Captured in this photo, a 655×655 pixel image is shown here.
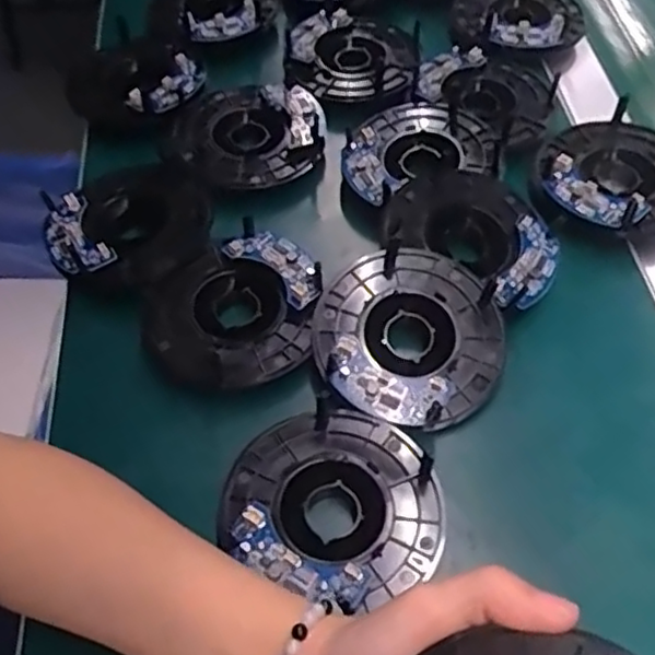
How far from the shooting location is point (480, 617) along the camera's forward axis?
0.744 feet

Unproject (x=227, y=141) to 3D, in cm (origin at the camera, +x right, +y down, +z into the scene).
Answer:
(-6.8, -12.8, 49.0)

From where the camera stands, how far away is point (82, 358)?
42.8cm

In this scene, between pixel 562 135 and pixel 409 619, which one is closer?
pixel 409 619

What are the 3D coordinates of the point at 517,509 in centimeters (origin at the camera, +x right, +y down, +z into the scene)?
(9.5, 9.0, 36.1)

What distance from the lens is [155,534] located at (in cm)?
29.3

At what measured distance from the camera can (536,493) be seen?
1.190ft

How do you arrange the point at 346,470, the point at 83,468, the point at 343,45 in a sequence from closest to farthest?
the point at 83,468, the point at 346,470, the point at 343,45

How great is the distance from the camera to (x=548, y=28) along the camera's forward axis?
53.4 centimetres

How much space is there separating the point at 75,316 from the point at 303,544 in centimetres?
20.3

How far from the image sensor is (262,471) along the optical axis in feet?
1.151

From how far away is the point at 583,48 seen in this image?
0.557m

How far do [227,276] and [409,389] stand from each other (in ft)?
0.414

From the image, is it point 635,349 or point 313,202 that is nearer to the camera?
point 635,349

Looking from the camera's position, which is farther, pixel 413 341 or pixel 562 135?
pixel 562 135

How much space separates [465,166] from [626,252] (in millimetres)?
112

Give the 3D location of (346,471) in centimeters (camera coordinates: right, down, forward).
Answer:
(0.9, 7.0, 35.1)

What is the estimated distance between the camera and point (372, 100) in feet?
1.671

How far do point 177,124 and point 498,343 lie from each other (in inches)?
10.40

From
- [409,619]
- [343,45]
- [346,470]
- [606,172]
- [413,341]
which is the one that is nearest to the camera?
[409,619]

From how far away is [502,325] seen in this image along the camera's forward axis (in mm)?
399

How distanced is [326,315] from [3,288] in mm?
631

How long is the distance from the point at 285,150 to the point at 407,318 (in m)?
0.151
